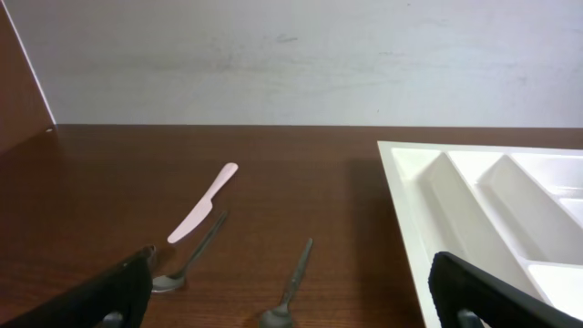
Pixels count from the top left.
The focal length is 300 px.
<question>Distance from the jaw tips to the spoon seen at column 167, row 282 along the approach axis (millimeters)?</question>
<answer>approx. 131 mm</answer>
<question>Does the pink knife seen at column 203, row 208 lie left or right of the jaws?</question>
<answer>left</answer>
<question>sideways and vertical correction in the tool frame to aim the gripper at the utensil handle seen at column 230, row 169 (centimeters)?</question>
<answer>left by 9.7 cm and down by 13.5 cm</answer>
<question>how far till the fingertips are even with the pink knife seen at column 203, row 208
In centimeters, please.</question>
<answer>approx. 24.6 cm</answer>
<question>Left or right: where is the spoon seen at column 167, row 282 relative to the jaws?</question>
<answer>left</answer>
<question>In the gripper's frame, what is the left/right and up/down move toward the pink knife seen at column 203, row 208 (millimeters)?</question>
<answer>left by 115 mm and down by 146 mm</answer>
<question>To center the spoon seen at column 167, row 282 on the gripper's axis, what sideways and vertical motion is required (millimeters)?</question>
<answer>left by 119 mm and down by 152 mm</answer>
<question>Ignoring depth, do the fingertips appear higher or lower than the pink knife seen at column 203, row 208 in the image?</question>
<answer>lower</answer>
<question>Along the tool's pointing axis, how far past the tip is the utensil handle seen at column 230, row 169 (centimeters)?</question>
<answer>approx. 33.8 cm</answer>
